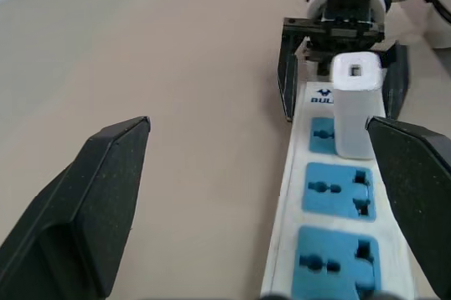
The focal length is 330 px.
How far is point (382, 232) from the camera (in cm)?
14.5
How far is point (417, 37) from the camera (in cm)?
35.0
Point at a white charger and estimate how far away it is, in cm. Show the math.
Position in the image: (357, 72)
Endpoints: (356, 52), (360, 158)
Apparent size = sqrt((360 - 356)^2 + (158 - 52)^2) = 106 px
Actual size: about 5.8 cm
Depth = focal length * actual size / apparent size = 330 * 5.8 / 106 = 18.1 cm
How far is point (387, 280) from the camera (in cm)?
12.9
